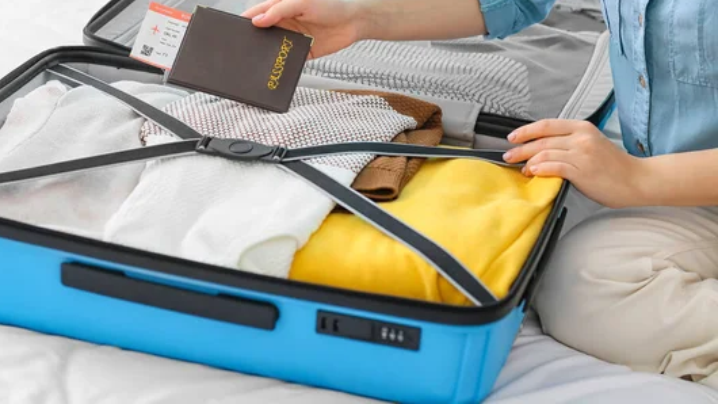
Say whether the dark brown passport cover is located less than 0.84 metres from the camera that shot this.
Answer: no
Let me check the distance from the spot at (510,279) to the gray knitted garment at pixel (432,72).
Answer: 0.53 metres
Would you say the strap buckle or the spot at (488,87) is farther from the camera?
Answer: the spot at (488,87)
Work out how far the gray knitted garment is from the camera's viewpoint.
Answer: 1.92 metres
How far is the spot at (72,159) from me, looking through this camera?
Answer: 1.54 metres
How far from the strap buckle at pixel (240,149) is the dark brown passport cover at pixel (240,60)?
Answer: 0.12 metres
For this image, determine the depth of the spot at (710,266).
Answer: 1.59 metres
